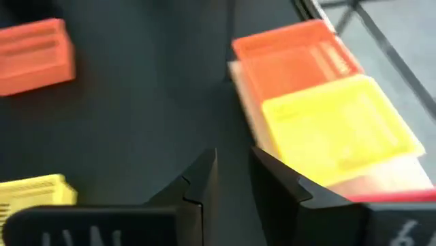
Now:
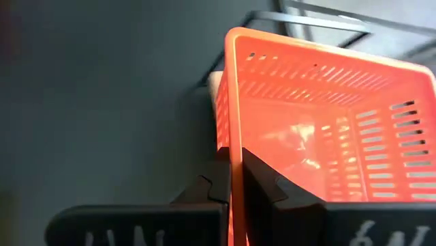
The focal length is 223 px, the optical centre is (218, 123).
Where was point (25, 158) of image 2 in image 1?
[91, 161]
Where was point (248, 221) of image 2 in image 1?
on the gripper
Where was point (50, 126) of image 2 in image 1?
[106, 136]
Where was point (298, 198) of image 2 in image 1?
on the gripper
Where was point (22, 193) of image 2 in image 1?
[90, 187]
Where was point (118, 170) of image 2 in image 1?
[157, 164]
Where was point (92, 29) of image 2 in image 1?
[131, 61]
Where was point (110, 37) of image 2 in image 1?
[144, 63]
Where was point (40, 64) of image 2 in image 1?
[98, 94]
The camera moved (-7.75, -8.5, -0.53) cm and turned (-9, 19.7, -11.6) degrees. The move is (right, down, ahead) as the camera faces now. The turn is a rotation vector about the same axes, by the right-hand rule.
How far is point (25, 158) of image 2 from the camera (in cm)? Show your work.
Match in image 1: (91, 161)
Lens distortion: small
Corrected for the turn = (91, 161) rotated by (9, -19.7, 11.6) degrees = (-43, 88)
Shift in y = 88 - 158 = -70 px
Pixels from centre = 88 - 123 = -35 px
Depth = (focal length * move down - pixels from centre * move ahead) / shift = (223 * (-8.5) - (-35) * (-0.53)) / (-70) = (-1895.5 - 18.55) / (-70) = -1914.05 / (-70) = 27.3 cm
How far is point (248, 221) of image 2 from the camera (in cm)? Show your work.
Match in image 1: it moves with the camera, so can't triangulate
Depth ~ 8.4 cm
